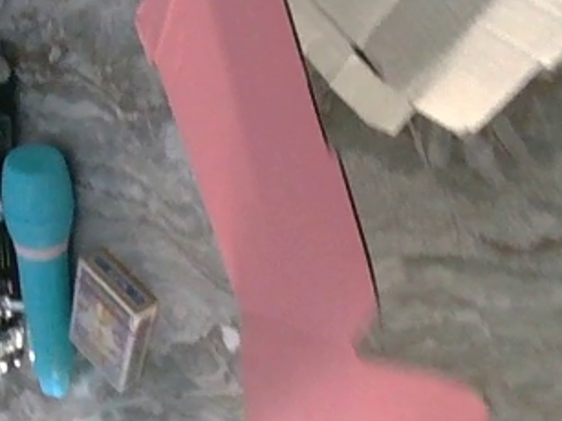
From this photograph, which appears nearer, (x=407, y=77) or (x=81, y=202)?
(x=407, y=77)

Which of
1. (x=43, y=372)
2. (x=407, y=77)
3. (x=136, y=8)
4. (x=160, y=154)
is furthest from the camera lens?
(x=43, y=372)

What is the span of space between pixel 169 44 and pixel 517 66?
0.175m

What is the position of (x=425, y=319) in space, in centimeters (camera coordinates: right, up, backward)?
(6.6, -4.9, -32.4)

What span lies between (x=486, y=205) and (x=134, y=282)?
0.868ft

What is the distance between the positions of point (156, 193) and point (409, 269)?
6.72 inches

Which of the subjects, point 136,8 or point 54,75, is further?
point 54,75

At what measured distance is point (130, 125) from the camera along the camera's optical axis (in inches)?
16.31

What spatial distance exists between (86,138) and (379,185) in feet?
0.711

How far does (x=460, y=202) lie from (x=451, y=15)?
3.09 inches

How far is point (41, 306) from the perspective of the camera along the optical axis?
51.2cm

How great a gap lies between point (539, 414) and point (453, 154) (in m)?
0.119

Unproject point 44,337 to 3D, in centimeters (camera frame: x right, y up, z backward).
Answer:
(-17.5, -9.4, -53.3)

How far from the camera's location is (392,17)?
26.4 cm

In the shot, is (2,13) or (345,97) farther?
(2,13)

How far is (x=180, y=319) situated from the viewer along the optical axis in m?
0.458

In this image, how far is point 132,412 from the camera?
0.550 m

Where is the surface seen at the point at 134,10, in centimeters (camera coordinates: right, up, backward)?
(-7.7, 10.5, -37.4)

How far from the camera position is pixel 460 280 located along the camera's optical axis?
30.4 centimetres

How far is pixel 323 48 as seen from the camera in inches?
11.77

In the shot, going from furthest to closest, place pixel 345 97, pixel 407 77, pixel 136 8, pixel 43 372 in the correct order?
pixel 43 372, pixel 136 8, pixel 345 97, pixel 407 77

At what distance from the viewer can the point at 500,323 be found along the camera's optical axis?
29.8cm

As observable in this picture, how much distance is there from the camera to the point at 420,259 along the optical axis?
313 millimetres
